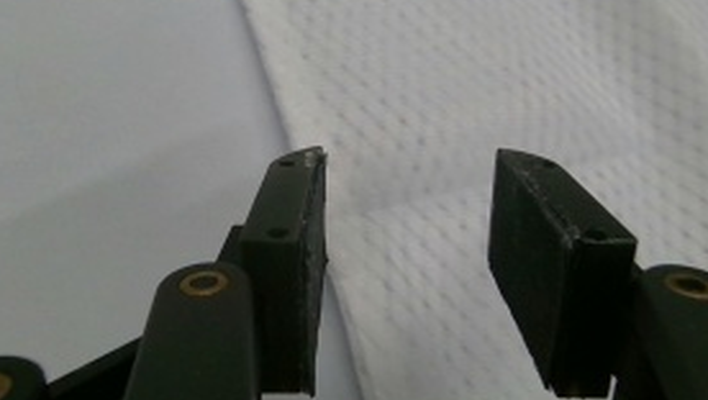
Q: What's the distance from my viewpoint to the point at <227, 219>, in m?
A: 0.141 m
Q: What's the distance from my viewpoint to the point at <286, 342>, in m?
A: 0.079 m
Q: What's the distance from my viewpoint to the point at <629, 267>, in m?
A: 0.076 m
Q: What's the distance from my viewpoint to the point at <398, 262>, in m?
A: 0.149 m
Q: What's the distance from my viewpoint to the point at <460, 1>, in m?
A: 0.188 m
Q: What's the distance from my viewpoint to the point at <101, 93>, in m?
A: 0.144 m
